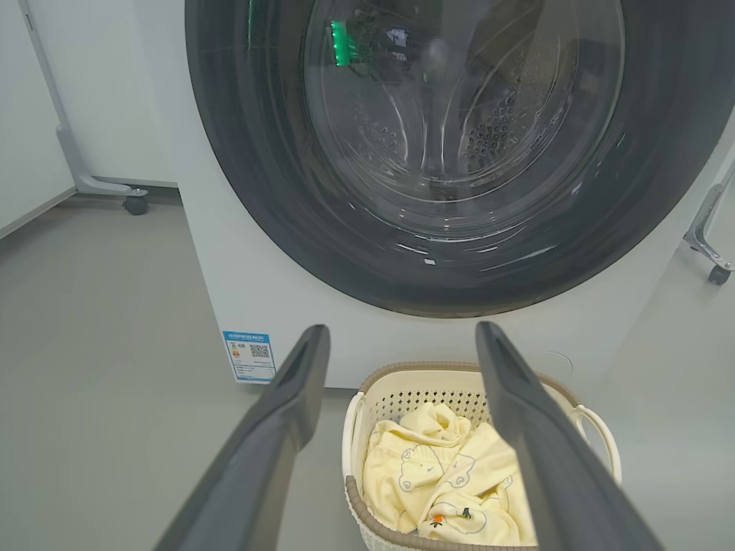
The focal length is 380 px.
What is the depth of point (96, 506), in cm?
43.9
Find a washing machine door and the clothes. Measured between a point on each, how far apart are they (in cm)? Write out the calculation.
Washing machine door: pixel (249, 154), depth: about 35.0 cm
Clothes: pixel (432, 467), depth: about 45.2 cm
Difference in the image plane: about 39.2 cm
Depth difference = 45.2 - 35.0 = 10.2 cm
Straight-line distance = sqrt(difference in the image plane^2 + depth difference^2) = sqrt(39.2^2 + 10.2^2) = 40.5 cm
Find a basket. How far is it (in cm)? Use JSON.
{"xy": [395, 379], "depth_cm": 48.7}
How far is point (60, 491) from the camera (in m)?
0.446
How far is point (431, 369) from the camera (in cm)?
49.8
